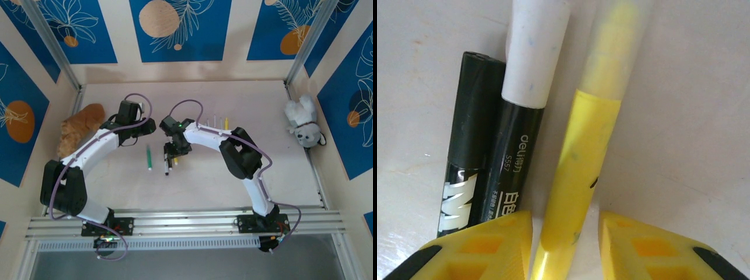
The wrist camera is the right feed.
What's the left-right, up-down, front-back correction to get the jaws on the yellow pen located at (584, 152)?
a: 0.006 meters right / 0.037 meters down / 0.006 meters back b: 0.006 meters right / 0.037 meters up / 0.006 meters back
b
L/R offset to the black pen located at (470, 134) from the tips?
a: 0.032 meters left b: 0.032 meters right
a
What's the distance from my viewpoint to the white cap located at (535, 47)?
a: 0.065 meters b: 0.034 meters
a
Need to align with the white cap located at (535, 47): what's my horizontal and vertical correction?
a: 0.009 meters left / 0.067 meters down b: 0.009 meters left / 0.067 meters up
b
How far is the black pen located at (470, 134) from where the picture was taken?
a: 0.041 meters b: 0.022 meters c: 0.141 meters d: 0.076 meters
d
